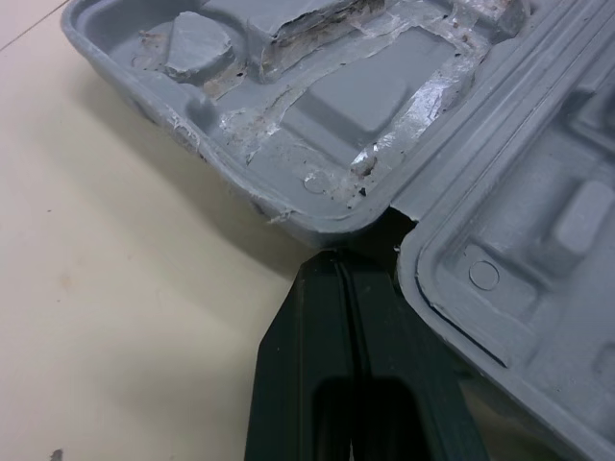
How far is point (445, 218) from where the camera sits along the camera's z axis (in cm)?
8.3

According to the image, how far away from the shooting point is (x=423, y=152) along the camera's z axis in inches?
3.58

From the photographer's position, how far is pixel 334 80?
0.380 ft

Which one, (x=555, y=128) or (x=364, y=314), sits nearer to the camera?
(x=364, y=314)

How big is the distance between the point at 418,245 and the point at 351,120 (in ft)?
0.148

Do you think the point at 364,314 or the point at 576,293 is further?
the point at 576,293

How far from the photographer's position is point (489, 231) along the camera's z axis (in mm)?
99

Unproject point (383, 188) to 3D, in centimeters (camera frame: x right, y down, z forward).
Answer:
(1.8, -1.0, 8.8)

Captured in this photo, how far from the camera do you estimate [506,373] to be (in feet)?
0.233

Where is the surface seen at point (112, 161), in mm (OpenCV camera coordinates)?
(-66, -24, 130)

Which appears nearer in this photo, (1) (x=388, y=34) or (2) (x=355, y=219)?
(2) (x=355, y=219)

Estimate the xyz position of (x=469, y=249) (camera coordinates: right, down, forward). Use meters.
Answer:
(0.042, 0.005, 0.096)

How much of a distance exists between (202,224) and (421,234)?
2.68 inches

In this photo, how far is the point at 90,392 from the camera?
10.0 centimetres

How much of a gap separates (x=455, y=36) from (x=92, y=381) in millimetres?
159

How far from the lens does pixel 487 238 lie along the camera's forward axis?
0.320 ft

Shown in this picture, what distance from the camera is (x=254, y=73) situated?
0.387 ft

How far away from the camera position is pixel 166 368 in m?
0.102

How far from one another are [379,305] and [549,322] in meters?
0.053

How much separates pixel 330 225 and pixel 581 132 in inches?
3.73

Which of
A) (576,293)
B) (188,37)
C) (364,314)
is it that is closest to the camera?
(364,314)

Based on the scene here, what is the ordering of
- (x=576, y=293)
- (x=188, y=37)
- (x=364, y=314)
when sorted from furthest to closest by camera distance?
(x=188, y=37)
(x=576, y=293)
(x=364, y=314)

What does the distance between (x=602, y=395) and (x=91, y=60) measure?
0.503 ft
